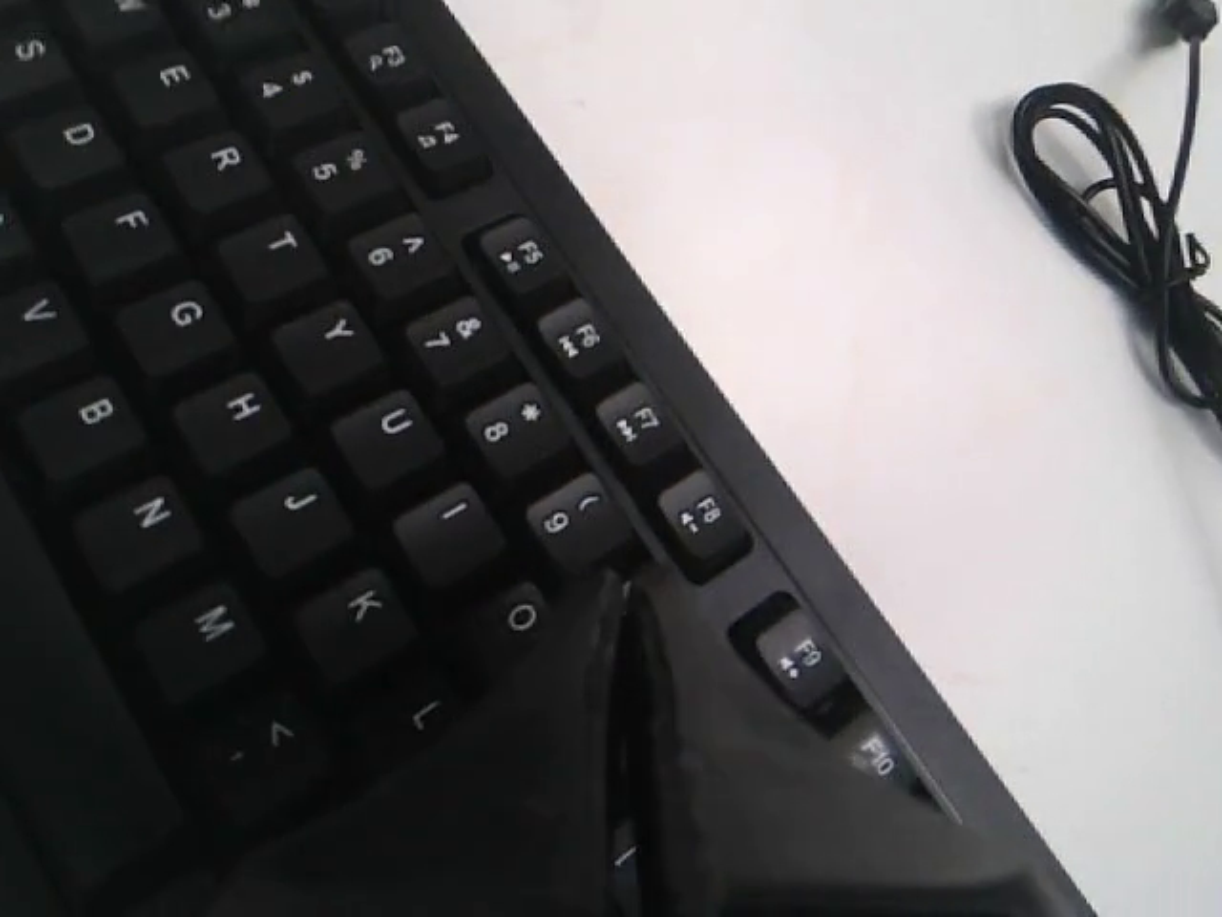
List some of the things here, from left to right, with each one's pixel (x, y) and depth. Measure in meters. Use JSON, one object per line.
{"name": "black keyboard", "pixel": [321, 379], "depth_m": 0.155}
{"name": "coiled black cable", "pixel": [1121, 226], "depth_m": 0.244}

